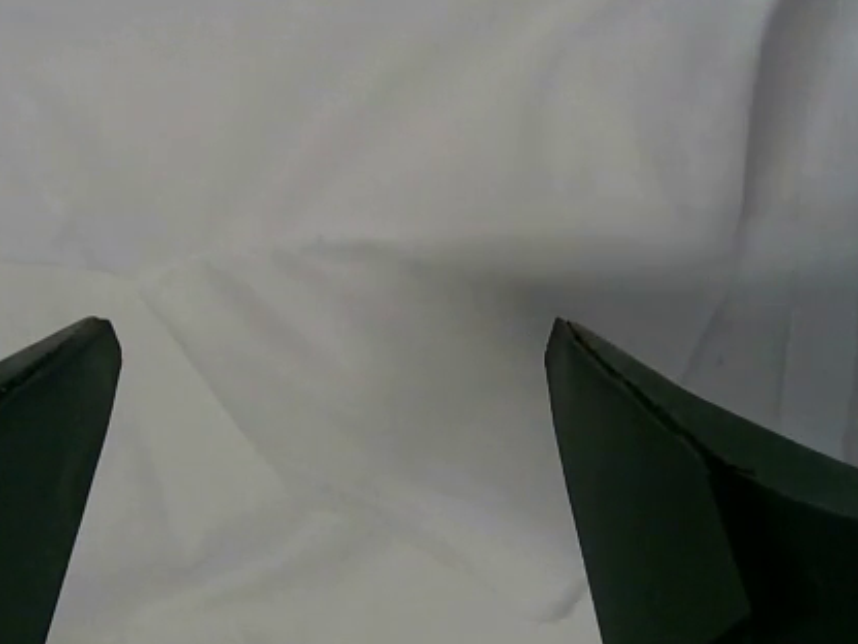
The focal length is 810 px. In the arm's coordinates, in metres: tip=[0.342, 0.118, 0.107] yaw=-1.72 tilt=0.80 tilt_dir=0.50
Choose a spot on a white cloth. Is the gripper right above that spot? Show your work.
White cloth: at (335, 129)
Spot straight below the gripper: (515, 235)
Offset right in the image ≈ -0.056 m
Offset up in the image ≈ 0.025 m
Image right, in the arm's axes = (cos(yaw), sin(yaw)) = (cos(-1.72), sin(-1.72)) = (-0.149, -0.989)
Image up, in the arm's axes = (-sin(yaw), cos(yaw)) = (0.989, -0.149)
Move = offset right × image right + offset up × image up = -0.056 × (-0.149, -0.989) + 0.025 × (0.989, -0.149) = (0.033, 0.052) m
Goal = tip + move = (0.342, 0.118) + (0.033, 0.052) = (0.375, 0.170) m
Distance to move = √(0.033² + 0.052²) = 0.062 m
Lined up (within 0.02 m)? 0.062 ≥ 0.02, so no
